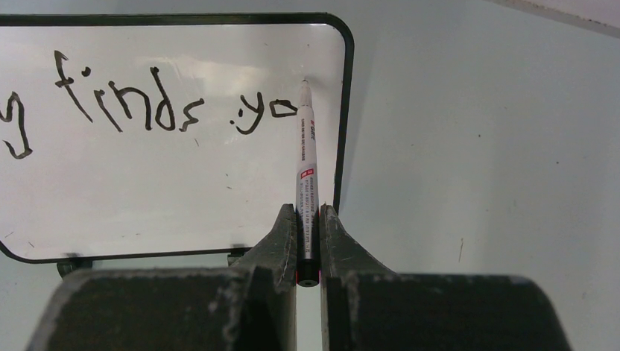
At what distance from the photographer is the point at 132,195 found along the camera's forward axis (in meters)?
0.26

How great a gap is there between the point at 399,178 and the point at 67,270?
33.7 cm

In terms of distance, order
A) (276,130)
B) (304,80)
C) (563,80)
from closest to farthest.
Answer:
(304,80)
(276,130)
(563,80)

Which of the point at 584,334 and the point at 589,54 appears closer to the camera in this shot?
the point at 584,334

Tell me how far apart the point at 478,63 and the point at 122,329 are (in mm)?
438

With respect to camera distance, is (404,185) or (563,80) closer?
(404,185)

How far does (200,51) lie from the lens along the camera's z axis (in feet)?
0.65

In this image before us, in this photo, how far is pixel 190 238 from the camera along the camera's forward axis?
299 mm

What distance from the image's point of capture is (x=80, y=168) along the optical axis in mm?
241

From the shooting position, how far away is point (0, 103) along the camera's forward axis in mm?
204

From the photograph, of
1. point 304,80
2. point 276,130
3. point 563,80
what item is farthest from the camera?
point 563,80

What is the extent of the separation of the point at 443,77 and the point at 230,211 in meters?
0.28

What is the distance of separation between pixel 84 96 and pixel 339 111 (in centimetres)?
17.0

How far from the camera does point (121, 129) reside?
0.23 metres

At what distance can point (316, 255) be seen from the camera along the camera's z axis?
86 millimetres

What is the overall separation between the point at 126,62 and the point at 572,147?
45.1 cm

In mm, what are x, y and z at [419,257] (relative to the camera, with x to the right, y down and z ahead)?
(114, 86, 332)

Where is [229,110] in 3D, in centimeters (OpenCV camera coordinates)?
(-5.6, -4.5, 22.5)

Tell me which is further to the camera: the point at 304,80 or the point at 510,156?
the point at 510,156

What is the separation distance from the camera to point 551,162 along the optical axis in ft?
1.18

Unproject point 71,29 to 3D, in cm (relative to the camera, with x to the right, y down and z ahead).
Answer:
(-13.7, -8.4, 18.3)

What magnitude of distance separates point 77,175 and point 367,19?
0.34 m

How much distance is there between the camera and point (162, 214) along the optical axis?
0.910 feet
